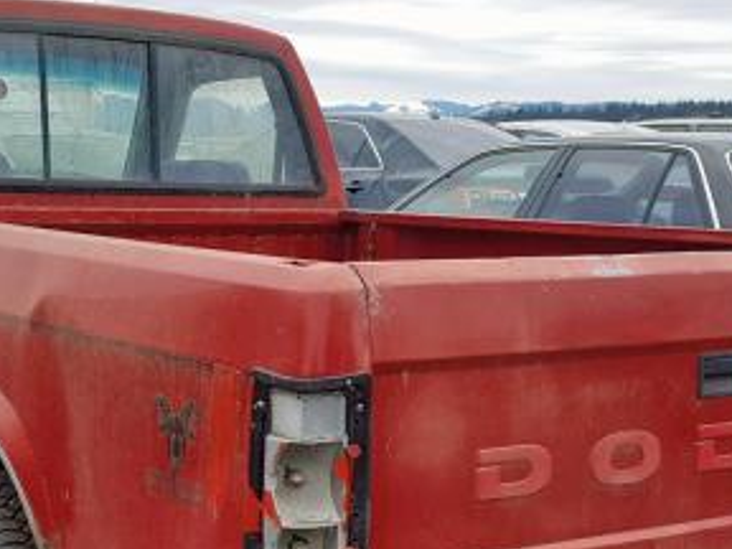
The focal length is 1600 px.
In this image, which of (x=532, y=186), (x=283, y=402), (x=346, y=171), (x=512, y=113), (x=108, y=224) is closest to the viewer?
(x=283, y=402)

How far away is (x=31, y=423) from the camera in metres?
3.13

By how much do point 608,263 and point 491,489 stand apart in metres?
0.48

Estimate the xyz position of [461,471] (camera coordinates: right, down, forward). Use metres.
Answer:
(0.17, 0.34, 2.76)

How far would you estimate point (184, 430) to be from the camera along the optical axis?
2.73m

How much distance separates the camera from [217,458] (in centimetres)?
266

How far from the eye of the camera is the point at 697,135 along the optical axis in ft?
23.1

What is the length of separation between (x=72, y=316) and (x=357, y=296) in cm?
69

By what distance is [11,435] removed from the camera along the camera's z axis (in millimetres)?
3162

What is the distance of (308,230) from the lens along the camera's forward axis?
17.4ft

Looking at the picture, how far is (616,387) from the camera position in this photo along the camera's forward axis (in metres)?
2.94

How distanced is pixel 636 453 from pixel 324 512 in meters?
0.70

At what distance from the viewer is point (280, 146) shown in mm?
5350

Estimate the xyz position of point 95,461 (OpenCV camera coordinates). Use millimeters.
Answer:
(-504, 347, 2953)

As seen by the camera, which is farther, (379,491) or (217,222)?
(217,222)

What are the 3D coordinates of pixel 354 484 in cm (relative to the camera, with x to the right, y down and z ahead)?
(-2, 34, 262)

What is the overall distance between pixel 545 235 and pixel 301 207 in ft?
3.29

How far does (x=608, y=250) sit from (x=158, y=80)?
4.97ft

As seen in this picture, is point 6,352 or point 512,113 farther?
point 512,113

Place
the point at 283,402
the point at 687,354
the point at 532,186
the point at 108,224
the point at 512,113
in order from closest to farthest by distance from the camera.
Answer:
the point at 283,402 → the point at 687,354 → the point at 108,224 → the point at 532,186 → the point at 512,113

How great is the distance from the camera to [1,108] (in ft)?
15.4

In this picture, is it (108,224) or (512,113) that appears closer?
(108,224)

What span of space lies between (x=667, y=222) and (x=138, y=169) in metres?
2.55
